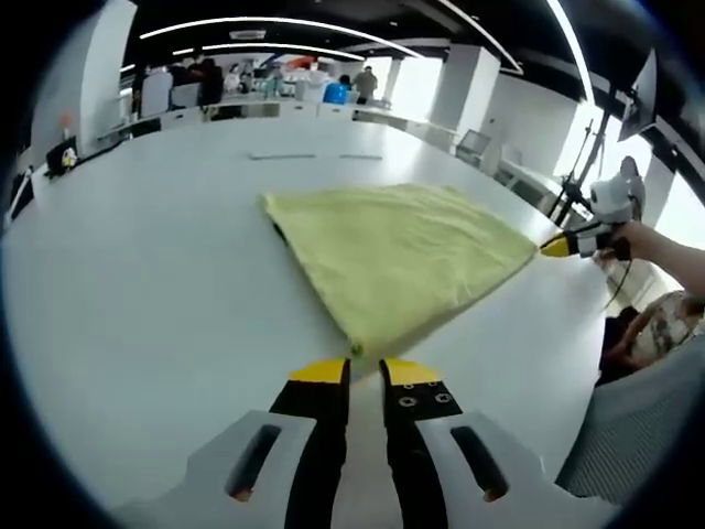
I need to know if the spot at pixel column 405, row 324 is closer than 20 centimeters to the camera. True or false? True.
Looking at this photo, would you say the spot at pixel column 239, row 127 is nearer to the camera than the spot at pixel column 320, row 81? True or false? True.
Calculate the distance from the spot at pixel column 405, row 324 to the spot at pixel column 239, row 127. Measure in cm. 75 centimeters.
